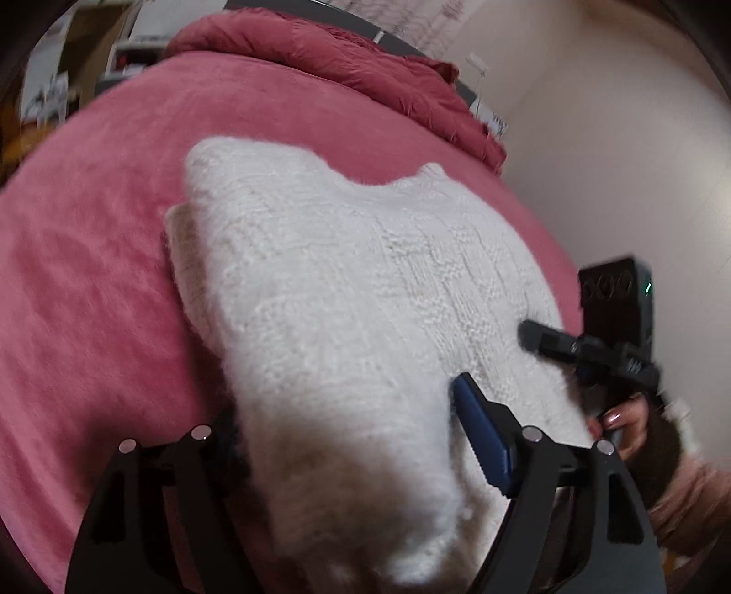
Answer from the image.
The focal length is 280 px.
Checking the spot at x=323, y=92 against the spot at x=489, y=443, the farther from the camera turns out to be the spot at x=323, y=92.
The z-distance from the camera to the spot at x=241, y=211 is 8.4 centimetres.
As far as I can tell, the spot at x=395, y=124 is 66.5 centimetres from the camera.
